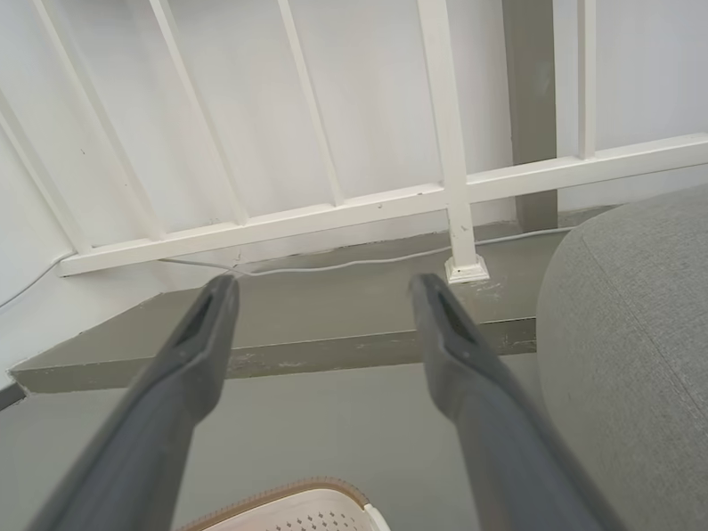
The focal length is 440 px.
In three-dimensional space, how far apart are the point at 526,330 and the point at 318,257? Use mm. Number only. 481
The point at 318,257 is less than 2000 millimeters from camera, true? yes
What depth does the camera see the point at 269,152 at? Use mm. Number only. 985
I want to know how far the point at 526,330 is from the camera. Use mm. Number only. 702
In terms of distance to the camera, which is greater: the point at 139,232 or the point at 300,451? point at 139,232
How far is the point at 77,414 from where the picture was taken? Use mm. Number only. 840
